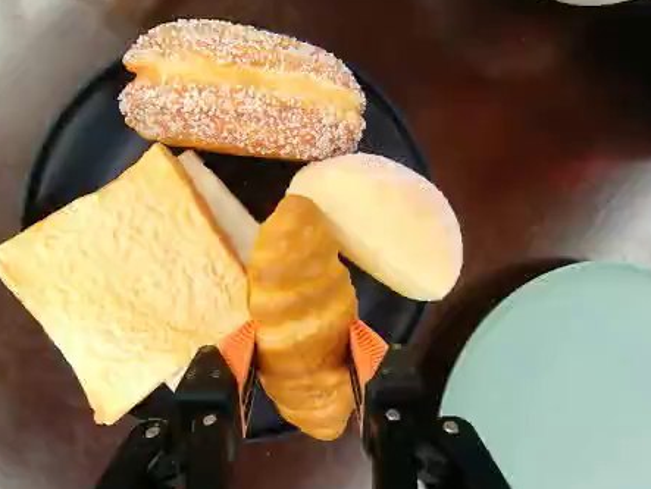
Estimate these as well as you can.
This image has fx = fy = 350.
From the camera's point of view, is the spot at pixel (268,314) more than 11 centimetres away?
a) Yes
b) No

a

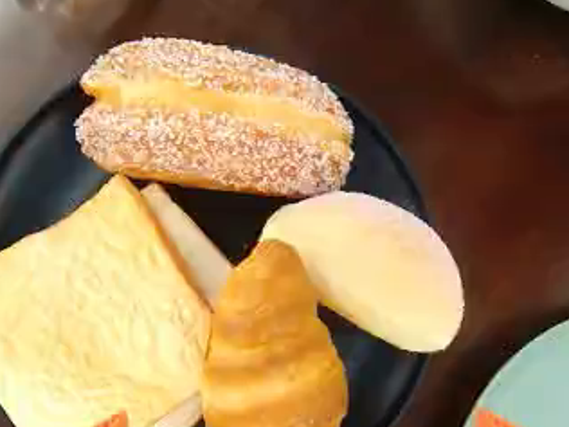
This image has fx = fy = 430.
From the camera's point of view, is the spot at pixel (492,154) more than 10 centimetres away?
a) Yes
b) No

a

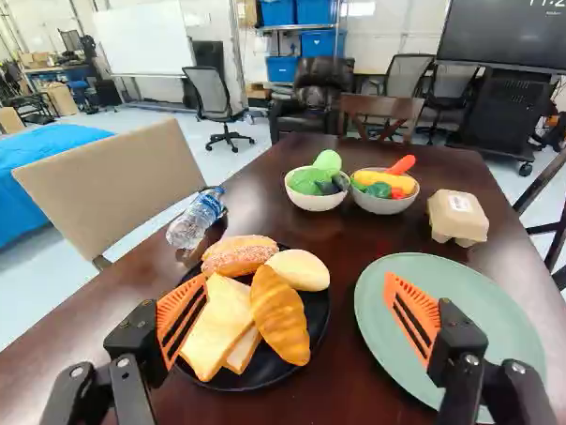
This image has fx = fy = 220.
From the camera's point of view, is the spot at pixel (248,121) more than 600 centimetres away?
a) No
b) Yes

a

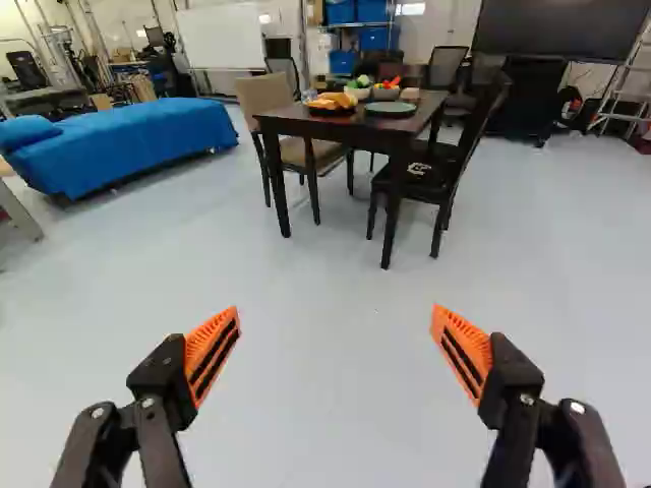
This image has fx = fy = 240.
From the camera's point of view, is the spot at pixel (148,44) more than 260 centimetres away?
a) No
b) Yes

b

